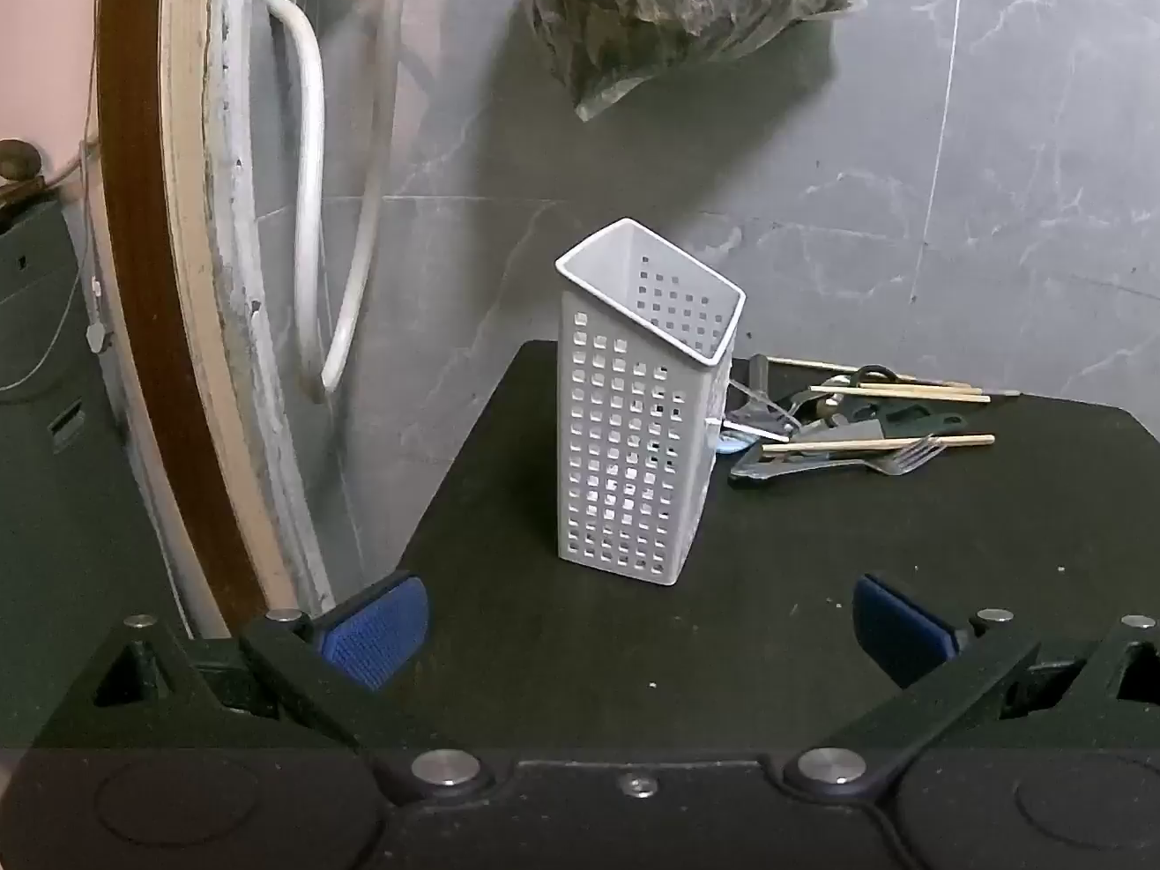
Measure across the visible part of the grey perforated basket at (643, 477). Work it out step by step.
Physical size ~ 19.8 cm
Edges: (598, 568), (658, 236)
Apparent size = sqrt((658 - 598)**2 + (568 - 236)**2) = 337 px
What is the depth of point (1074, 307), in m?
0.585
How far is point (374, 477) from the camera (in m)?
0.756
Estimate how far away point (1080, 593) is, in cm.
36.4
